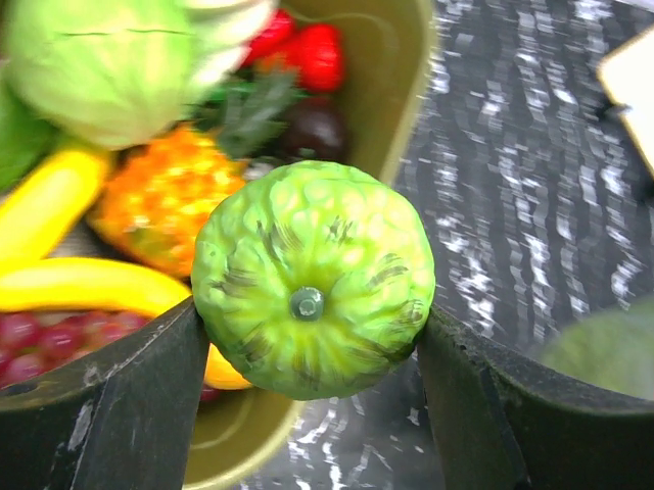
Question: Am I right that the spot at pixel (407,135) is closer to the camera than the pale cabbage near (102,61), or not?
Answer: Nope.

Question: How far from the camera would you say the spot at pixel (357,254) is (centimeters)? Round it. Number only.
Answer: 11

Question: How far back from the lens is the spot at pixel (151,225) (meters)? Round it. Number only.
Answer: 0.28

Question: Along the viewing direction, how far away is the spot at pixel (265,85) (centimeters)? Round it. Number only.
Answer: 35

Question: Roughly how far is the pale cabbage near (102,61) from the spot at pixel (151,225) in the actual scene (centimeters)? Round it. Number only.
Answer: 10

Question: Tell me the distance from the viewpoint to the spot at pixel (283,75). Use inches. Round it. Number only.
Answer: 14

